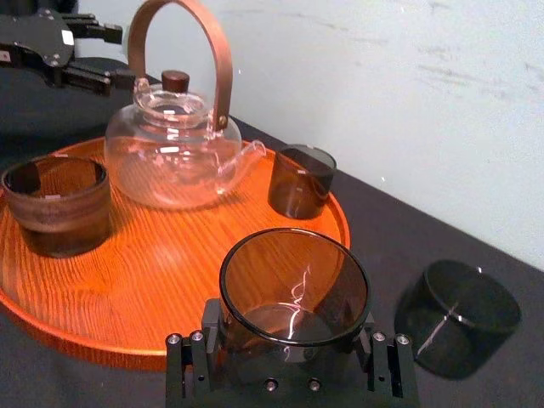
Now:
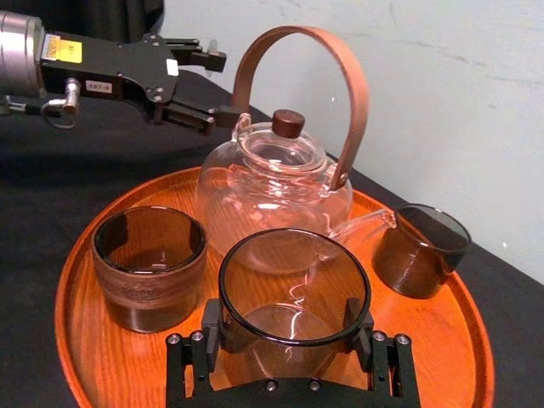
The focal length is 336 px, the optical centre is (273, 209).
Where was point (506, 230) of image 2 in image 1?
[384, 168]
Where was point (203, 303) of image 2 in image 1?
[115, 235]
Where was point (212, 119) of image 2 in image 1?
[108, 80]
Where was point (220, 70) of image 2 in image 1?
[118, 42]
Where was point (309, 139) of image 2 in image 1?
[198, 95]
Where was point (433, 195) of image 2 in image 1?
[328, 146]
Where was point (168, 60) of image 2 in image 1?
[63, 31]
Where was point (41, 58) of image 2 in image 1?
out of view
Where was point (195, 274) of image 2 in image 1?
[97, 201]
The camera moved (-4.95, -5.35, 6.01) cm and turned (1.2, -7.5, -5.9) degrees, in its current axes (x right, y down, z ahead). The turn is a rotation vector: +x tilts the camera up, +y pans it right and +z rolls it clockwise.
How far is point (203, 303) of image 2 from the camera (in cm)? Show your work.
Same point in image 1: (115, 235)
Lens distortion: small
With the camera's turn undone = (115, 235) rotated by (-1.2, 7.5, 5.9) degrees = (164, 227)
Shift in y = 227 - 303 = -76 px
Pixels from centre = 227 - 209 = 18 px
Depth = (focal length * move down - pixels from centre * move ahead) / shift = (336 * (-5.35) - 18 * 6.01) / (-76) = (-1797.6 - 108.18) / (-76) = -1905.78 / (-76) = 25.1 cm
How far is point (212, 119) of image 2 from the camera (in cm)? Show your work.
Same point in image 1: (108, 80)
Lens distortion: small
With the camera's turn undone = (108, 80) rotated by (-1.2, 7.5, 5.9) degrees = (173, 81)
Shift in x = 173 - 212 = -39 px
Pixels from centre = 173 - 273 = -100 px
Depth = (focal length * move right - pixels from centre * move ahead) / shift = (336 * (-4.95) - (-100) * 6.01) / (-39) = (-1663.2 - (-601)) / (-39) = -1062.2 / (-39) = 27.2 cm
